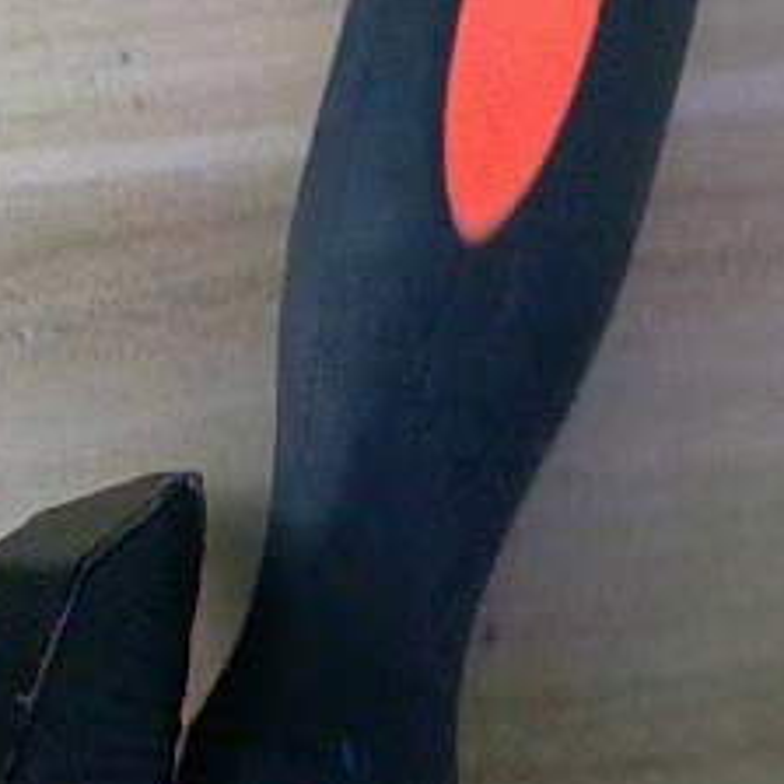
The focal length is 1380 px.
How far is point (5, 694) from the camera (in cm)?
6.9
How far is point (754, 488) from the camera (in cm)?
10.6
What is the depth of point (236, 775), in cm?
9.0
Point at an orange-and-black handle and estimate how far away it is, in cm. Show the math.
Pixel: (505, 75)
Opposite edges: (299, 201), (617, 287)
Span in pixels = sqrt((617 - 299)^2 + (287 - 201)^2) = 329 px
Physical span: about 2.3 cm
Distance from the camera = focal length * physical span / span in pixels = 1380 * 2.3 / 329 = 9.6 cm
